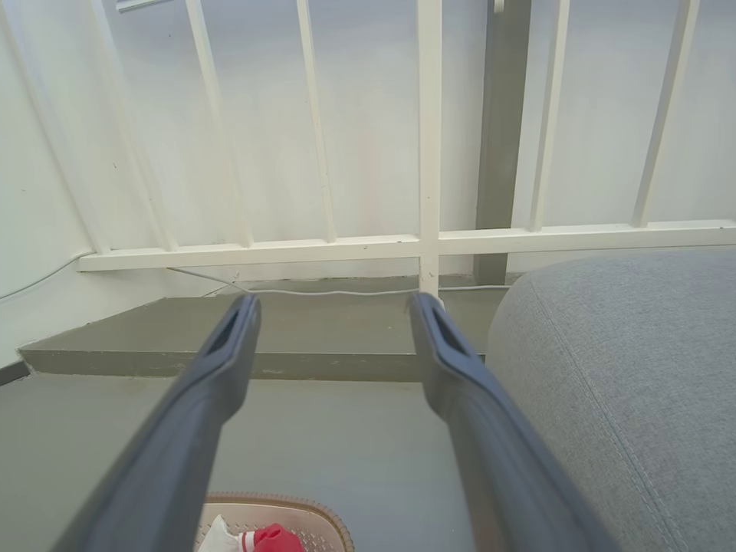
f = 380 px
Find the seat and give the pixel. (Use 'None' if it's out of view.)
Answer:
666,369
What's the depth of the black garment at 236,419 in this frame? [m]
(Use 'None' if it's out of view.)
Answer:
None
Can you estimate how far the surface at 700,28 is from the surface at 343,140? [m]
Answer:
about 0.758 m
